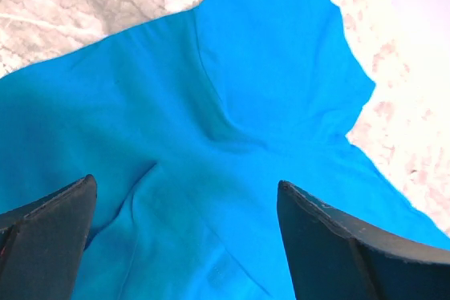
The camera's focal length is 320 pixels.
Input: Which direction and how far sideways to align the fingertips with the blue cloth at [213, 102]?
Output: right: 16 millimetres
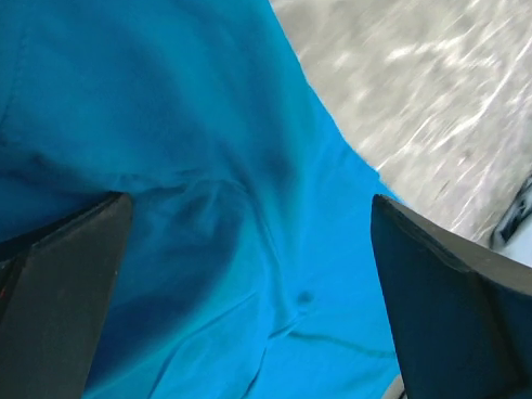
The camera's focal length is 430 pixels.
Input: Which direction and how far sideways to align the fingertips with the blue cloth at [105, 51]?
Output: left: 42 millimetres
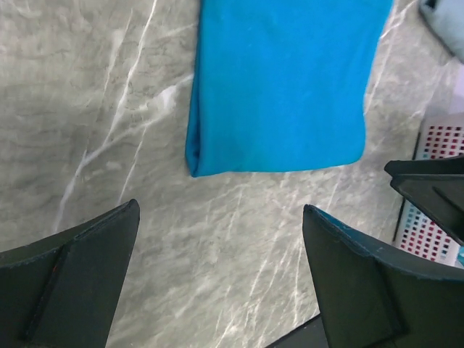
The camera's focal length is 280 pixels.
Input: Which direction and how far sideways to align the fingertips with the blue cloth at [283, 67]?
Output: right: 46 millimetres
